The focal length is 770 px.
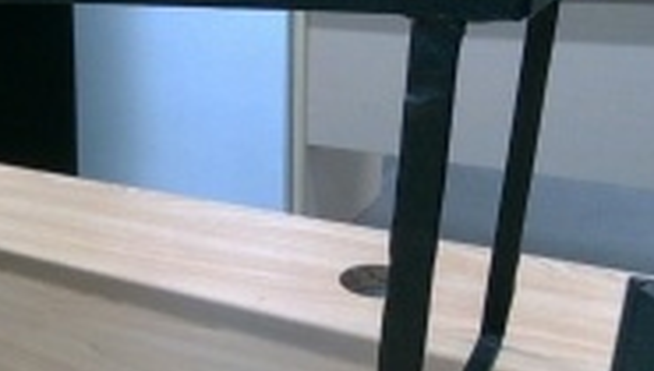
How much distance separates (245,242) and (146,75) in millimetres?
1645

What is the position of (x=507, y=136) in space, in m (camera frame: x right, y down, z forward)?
(0.438, -0.118, 2.045)

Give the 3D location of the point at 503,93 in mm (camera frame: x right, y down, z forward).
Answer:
(421, -220, 2016)

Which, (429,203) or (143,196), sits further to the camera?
(143,196)

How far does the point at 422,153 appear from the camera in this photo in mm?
198

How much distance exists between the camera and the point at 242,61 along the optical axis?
204.0cm

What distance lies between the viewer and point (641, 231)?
8.889 feet

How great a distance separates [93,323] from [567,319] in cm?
28.9

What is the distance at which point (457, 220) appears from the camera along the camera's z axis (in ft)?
8.492

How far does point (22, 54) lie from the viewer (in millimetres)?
1245

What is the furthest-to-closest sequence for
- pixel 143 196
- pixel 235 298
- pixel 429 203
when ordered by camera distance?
pixel 143 196 → pixel 235 298 → pixel 429 203

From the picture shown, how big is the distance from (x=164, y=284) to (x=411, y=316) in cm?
31.6

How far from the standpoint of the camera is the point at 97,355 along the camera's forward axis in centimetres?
41.6

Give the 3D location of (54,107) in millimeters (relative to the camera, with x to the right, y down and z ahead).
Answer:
(-466, -135, 1278)

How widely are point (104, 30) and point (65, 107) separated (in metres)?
0.909

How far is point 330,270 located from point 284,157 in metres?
1.555

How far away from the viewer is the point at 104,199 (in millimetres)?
661

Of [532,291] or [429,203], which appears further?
[532,291]

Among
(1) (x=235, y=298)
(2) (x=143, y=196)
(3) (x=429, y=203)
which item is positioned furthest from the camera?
(2) (x=143, y=196)

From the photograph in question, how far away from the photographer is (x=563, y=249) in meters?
2.536

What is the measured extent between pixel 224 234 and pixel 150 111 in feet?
5.387

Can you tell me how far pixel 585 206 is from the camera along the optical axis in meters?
2.919
